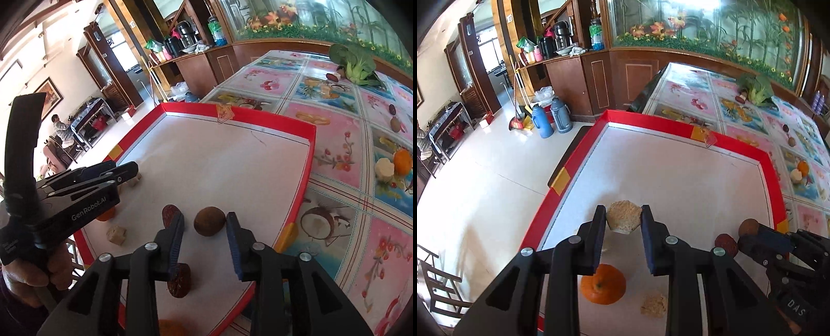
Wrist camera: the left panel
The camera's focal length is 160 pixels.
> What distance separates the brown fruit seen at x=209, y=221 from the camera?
~11.6 centimeters
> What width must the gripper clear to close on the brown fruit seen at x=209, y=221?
~2.6 centimeters
